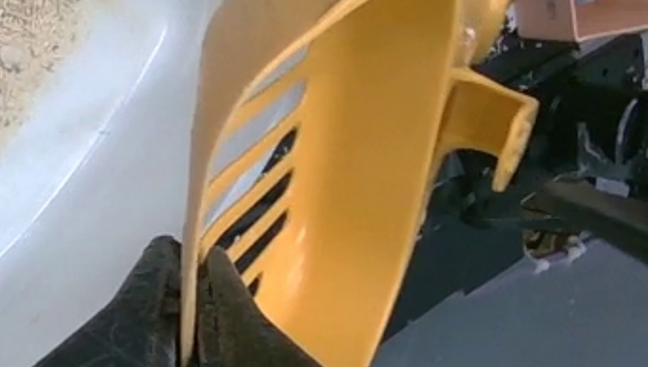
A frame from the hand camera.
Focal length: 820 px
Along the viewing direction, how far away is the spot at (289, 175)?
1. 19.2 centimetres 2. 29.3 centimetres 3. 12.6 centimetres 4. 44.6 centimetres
1. 19.2 centimetres
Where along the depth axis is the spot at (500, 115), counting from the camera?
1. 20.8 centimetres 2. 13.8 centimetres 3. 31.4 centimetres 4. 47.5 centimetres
1. 20.8 centimetres
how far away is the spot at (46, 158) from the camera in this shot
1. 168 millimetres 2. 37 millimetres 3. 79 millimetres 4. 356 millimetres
4. 356 millimetres
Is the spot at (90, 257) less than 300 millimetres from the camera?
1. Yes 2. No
2. No
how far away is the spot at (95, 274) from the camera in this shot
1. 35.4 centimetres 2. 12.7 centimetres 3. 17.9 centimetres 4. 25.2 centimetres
1. 35.4 centimetres
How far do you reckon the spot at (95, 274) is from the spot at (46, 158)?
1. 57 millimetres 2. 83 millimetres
1. 57 millimetres
